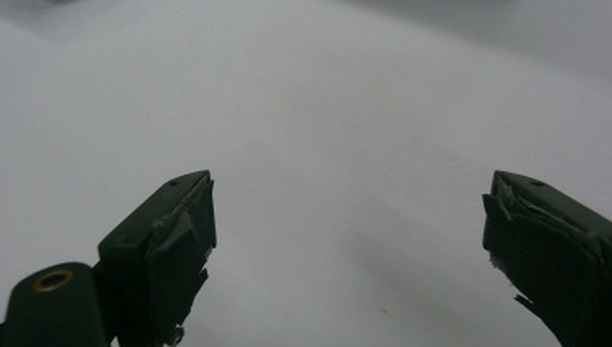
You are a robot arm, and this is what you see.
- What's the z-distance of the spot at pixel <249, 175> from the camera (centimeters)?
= 16.9
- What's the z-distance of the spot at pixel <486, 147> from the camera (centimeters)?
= 15.8
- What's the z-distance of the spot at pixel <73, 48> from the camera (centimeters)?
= 22.6
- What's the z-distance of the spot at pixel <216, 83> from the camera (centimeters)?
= 19.7
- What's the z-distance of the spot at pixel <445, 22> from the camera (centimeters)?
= 19.2
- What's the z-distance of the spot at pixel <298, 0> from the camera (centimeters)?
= 21.6
